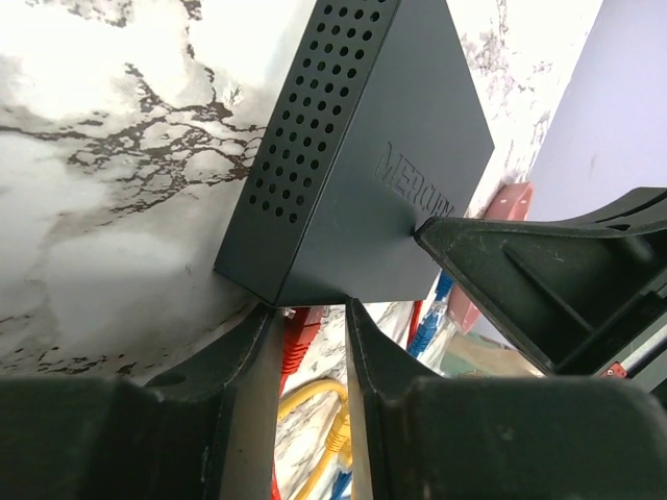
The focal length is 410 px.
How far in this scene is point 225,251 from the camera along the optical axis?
0.117 m

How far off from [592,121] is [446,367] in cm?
40.9

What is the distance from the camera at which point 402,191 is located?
0.147 m

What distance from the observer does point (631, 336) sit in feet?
0.513

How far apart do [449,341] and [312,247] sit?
517 mm

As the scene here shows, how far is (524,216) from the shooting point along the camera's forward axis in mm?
536

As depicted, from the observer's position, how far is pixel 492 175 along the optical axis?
15.18 inches

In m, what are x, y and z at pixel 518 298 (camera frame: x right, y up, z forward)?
(0.078, -0.018, 0.173)

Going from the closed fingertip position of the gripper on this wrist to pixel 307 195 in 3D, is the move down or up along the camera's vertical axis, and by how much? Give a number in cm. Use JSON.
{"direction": "up", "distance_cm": 3.4}

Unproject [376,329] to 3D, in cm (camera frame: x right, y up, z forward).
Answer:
(1.1, -2.0, 11.0)

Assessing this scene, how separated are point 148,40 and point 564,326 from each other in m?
0.178

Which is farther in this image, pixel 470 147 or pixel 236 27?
pixel 470 147

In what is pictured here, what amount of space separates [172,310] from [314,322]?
0.168 feet

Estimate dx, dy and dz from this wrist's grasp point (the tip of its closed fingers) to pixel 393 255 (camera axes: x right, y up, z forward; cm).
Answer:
(3.0, 1.8, 1.7)

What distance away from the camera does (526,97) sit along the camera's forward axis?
37.4 centimetres

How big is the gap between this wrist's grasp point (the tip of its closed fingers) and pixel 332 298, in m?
0.015

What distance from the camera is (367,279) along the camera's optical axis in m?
0.154

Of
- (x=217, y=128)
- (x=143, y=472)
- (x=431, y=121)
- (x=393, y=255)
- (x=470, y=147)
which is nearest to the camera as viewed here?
(x=143, y=472)

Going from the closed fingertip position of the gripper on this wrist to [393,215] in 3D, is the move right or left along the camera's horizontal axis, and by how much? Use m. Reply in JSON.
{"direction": "right", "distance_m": 0.027}

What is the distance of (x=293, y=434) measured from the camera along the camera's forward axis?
0.226 metres

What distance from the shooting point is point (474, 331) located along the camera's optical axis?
62.5 cm

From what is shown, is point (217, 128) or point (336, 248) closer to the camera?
point (217, 128)

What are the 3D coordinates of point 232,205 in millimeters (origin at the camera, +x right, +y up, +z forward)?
(-29, 14, 116)

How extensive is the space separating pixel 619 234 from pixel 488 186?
23.3 centimetres

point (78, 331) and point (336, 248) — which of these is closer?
point (78, 331)

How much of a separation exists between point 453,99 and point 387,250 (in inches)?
2.42

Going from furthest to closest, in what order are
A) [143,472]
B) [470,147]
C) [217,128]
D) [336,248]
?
[470,147] → [336,248] → [217,128] → [143,472]
